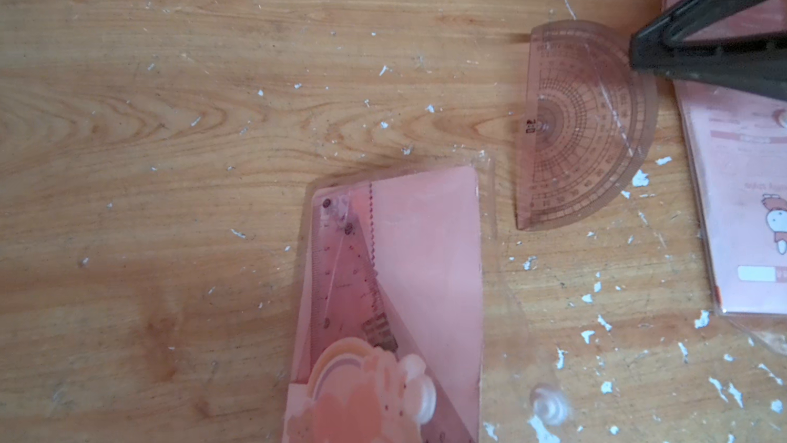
Could you tell me the width of the protractor? Use centimetres.

roughly 8cm

Estimate how far from the lens the protractor is. Use centimetres.

roughly 20cm

